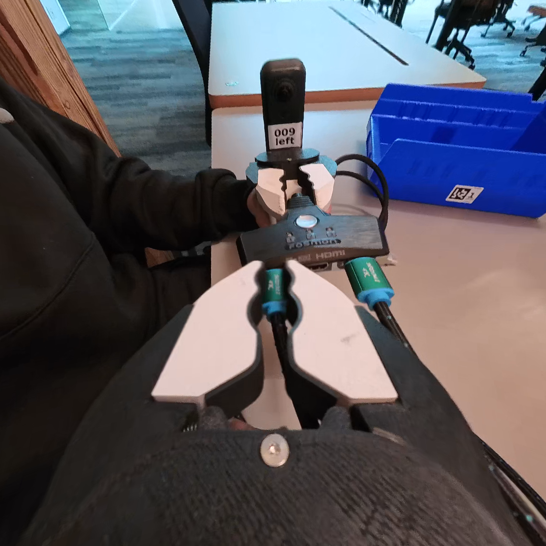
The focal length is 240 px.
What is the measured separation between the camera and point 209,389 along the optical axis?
64 mm

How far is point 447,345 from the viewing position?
27.6 cm

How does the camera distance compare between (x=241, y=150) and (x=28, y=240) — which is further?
(x=241, y=150)

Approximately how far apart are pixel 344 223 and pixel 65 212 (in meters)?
0.28

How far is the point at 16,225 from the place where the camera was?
0.687 ft

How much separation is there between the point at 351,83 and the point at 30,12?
716 mm

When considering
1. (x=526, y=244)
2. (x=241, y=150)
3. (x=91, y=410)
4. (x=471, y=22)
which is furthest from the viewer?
(x=471, y=22)

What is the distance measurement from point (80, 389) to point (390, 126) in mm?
646

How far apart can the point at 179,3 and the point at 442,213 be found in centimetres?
110.4

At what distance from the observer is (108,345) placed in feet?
0.83

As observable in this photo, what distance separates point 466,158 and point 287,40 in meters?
0.92

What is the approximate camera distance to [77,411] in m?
0.23

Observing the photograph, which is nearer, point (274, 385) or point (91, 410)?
point (91, 410)

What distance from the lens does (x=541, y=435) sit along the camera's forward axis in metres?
0.23

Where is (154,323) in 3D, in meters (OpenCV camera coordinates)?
(-0.159, 0.070, 0.328)

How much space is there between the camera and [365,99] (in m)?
0.67

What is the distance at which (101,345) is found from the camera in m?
0.25

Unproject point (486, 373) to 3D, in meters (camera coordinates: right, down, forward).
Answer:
(0.229, 0.109, 0.259)

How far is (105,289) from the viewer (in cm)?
26.6

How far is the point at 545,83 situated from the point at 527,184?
2.35 meters

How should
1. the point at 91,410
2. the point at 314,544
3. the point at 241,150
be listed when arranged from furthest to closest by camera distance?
the point at 241,150, the point at 91,410, the point at 314,544

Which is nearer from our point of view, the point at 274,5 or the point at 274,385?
the point at 274,385

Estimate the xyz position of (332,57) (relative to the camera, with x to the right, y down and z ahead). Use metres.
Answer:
(0.191, -0.688, 0.806)
